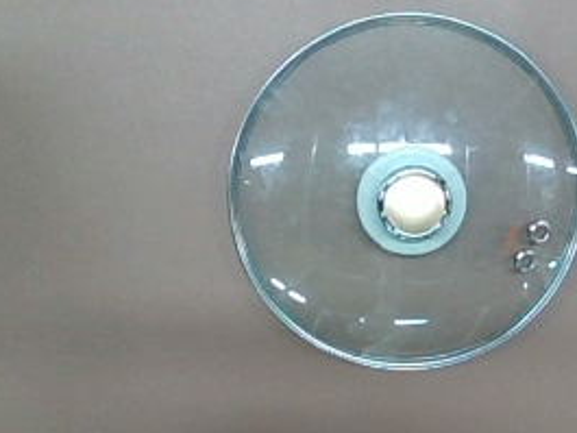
> depth of the lid near column 408, row 192
a) 33 cm b) 51 cm
b)
> Estimate how far from the lens the spot at pixel column 401, row 105 is.
a) 81 cm b) 56 cm c) 117 cm d) 170 cm
b)
> Is the spot at pixel column 388, row 325 out past 40 cm from the camera?
a) Yes b) No
a)
> Is the gap between the camera and the spot at pixel column 151, row 31 smaller than 40 cm?
a) Yes b) No
b)
> what is distance of the spot at pixel column 460, row 179 to the camera
a) 54 cm b) 114 cm
a)
> Compute the depth of the spot at pixel column 377, row 31 in camera coordinates.
a) 242 cm b) 56 cm c) 116 cm
b)
> How far does the spot at pixel column 336, row 229 lie from the point of view of this shot?
a) 115 cm b) 464 cm c) 231 cm d) 57 cm
d)
